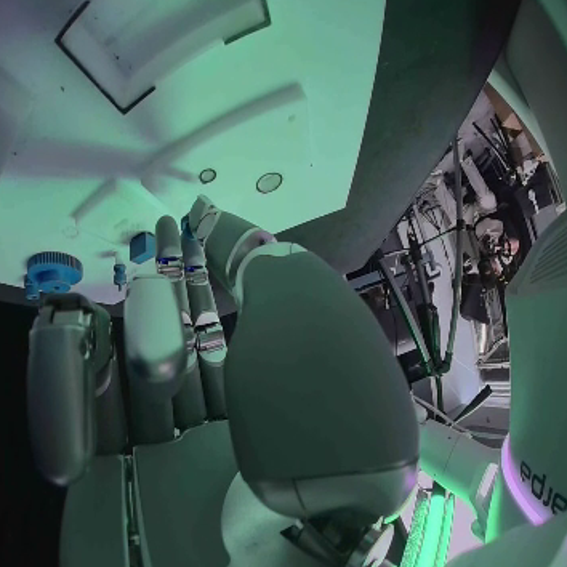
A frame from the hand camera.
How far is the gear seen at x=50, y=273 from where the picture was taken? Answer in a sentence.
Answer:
From the look of it, the gear seen at x=50, y=273 is 12.5 cm from the camera.
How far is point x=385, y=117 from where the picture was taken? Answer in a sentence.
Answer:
From the look of it, point x=385, y=117 is 14.8 cm from the camera.
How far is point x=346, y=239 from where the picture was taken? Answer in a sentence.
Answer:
From the look of it, point x=346, y=239 is 38.3 cm from the camera.
